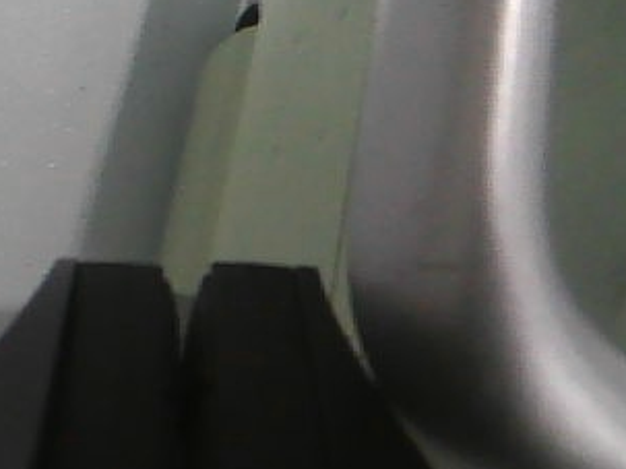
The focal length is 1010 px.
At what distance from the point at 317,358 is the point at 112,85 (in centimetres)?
24.7

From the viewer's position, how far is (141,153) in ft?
1.096

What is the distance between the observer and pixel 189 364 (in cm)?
10.4

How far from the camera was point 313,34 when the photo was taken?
0.199 meters

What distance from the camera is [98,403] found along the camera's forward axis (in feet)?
0.294

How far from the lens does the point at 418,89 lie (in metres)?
0.101

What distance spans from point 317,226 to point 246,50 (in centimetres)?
15.3

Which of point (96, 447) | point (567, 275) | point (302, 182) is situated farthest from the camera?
point (302, 182)

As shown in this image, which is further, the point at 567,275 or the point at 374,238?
the point at 567,275

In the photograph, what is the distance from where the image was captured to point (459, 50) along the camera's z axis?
98 mm

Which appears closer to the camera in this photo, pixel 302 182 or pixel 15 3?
pixel 302 182

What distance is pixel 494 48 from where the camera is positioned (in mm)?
97

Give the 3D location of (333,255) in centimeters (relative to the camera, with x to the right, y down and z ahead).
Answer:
(0.3, 0.3, 17.1)

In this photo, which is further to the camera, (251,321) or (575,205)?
(575,205)

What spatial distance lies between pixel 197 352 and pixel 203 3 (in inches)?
10.61

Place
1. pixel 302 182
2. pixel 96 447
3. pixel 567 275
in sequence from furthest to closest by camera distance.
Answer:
pixel 302 182 > pixel 567 275 > pixel 96 447

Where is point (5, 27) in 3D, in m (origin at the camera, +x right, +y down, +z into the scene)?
(-0.097, -0.065, 0.308)

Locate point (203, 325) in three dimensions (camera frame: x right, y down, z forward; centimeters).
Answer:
(-1.1, 0.9, 10.3)

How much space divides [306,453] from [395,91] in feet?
0.126

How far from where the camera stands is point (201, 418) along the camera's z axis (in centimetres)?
9.1

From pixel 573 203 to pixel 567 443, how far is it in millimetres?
54

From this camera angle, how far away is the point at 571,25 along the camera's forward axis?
0.154m
